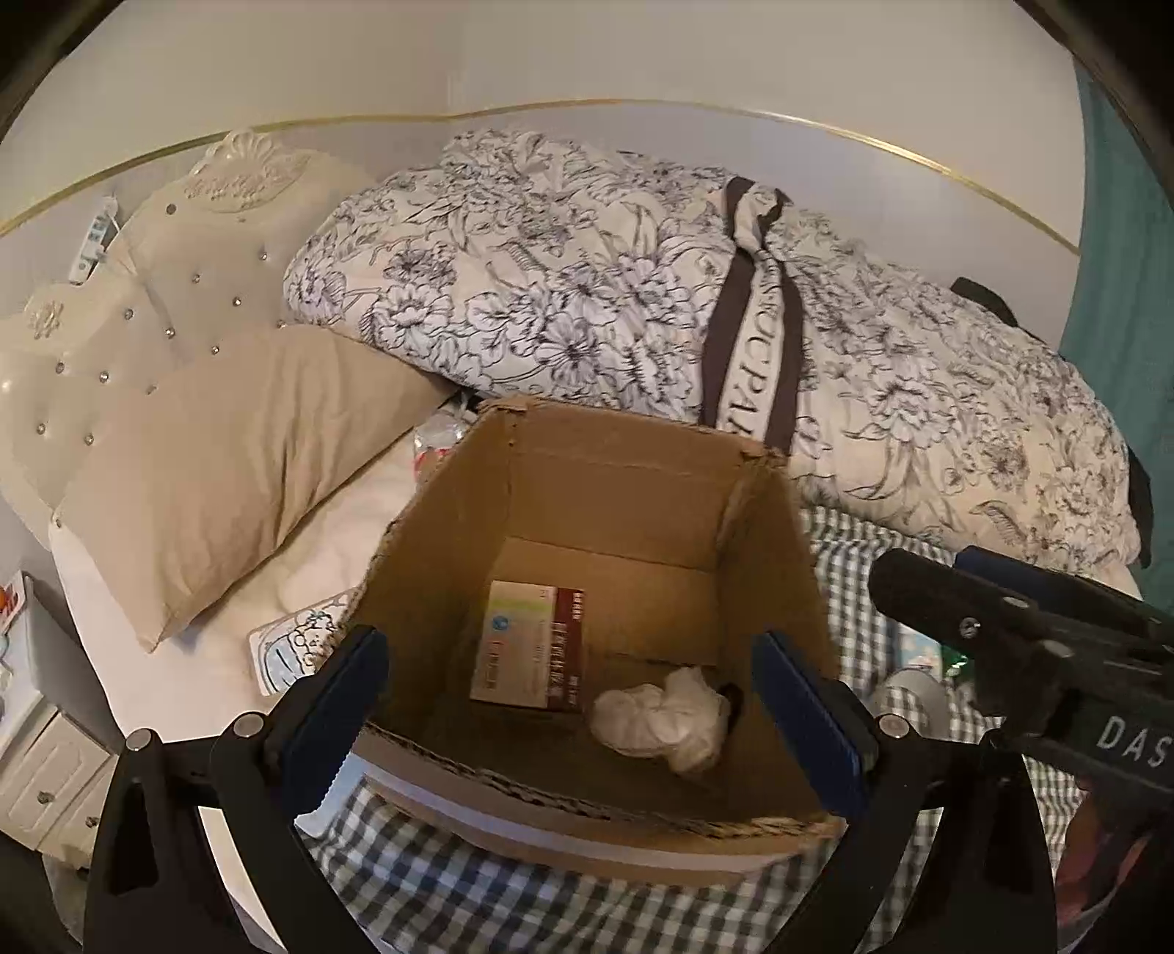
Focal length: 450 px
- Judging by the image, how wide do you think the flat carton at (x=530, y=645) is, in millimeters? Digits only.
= 69
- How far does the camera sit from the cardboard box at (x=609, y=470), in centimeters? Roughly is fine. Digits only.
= 35
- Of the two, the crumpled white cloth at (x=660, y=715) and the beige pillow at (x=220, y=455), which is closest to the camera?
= crumpled white cloth
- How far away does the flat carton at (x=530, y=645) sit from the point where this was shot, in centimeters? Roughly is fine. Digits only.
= 30
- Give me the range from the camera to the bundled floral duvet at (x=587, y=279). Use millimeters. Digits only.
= 483
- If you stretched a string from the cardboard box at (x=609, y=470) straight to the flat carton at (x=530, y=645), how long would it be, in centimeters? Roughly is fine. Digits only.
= 15
